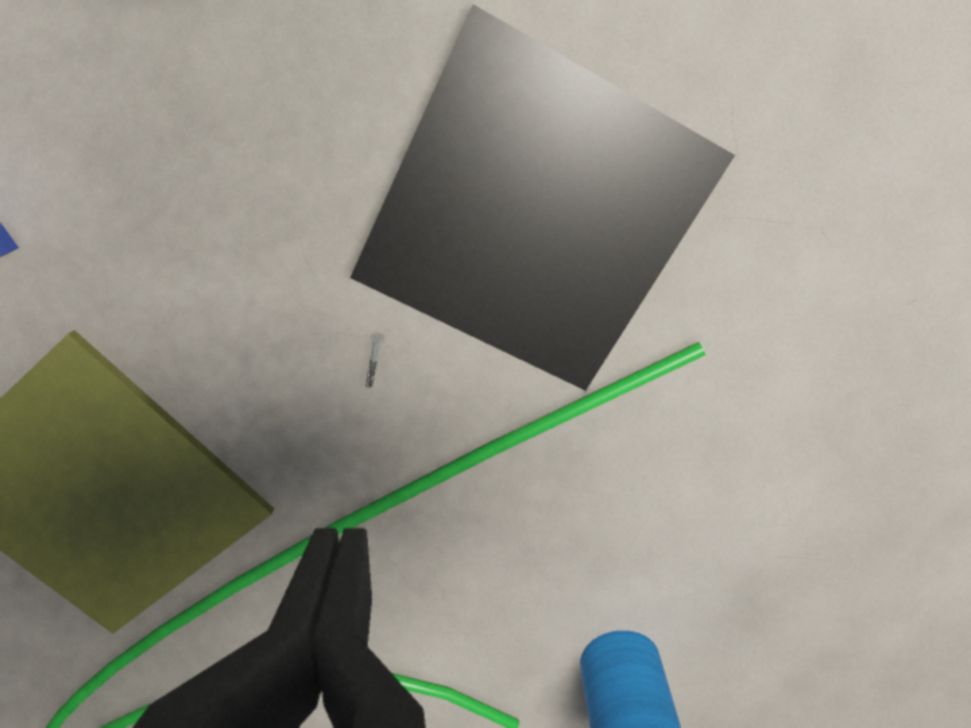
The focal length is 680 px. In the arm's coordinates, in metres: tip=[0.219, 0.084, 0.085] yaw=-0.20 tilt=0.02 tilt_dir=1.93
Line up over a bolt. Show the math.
Bolt: pixel (374, 357)
Where the gripper would land: (409, 342)
Offset right in the picture ≈ -0.013 m
Offset up in the picture ≈ -0.005 m
Picture right, in the arm's axes = (cos(yaw), sin(yaw)) = (cos(-0.20), sin(-0.20)) = (0.980, -0.199)
Picture up, in the arm's axes = (-sin(yaw), cos(yaw)) = (0.199, 0.980)
Move = offset right · picture right + offset up · picture up = -0.013 · (0.980, -0.199) + (-0.005) · (0.199, 0.980) = (-0.014, -0.002) m
Goal = tip + move = (0.219, 0.084) + (-0.014, -0.002) = (0.205, 0.082) m
Distance to move = √((-0.014)² + (-0.002)²) = 0.014 m
Lined up already (within 0.02 m)? 0.014 < 0.02, so yes
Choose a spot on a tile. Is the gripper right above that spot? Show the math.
Tile: pixel (536, 202)
Where the gripper would land: (409, 342)
Offset right in the picture ≈ 0.044 m
Offset up in the picture ≈ 0.053 m
Picture right, in the arm's axes = (cos(yaw), sin(yaw)) = (cos(-0.20), sin(-0.20)) = (0.980, -0.199)
Picture up, in the arm's axes = (-sin(yaw), cos(yaw)) = (0.199, 0.980)
Move = offset right · picture right + offset up · picture up = 0.044 · (0.980, -0.199) + 0.053 · (0.199, 0.980) = (0.054, 0.043) m
Goal = tip + move = (0.219, 0.084) + (0.054, 0.043) = (0.273, 0.127) m
Distance to move = √(0.054² + 0.043²) = 0.069 m
Lined up (within 0.02 m)? 0.069 ≥ 0.02, so no
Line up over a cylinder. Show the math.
Cylinder: pixel (626, 682)
Where the gripper would land: (409, 342)
Offset right in the picture ≈ 0.087 m
Offset up in the picture ≈ -0.139 m
Picture right, in the arm's axes = (cos(yaw), sin(yaw)) = (cos(-0.20), sin(-0.20)) = (0.980, -0.199)
Picture up, in the arm's axes = (-sin(yaw), cos(yaw)) = (0.199, 0.980)
Move = offset right · picture right + offset up · picture up = 0.087 · (0.980, -0.199) + (-0.139) · (0.199, 0.980) = (0.058, -0.154) m
Goal = tip + move = (0.219, 0.084) + (0.058, -0.154) = (0.277, -0.070) m
Distance to move = √(0.058² + (-0.154)²) = 0.165 m
Lined up already (within 0.02 m)? 0.165 ≥ 0.02, so no
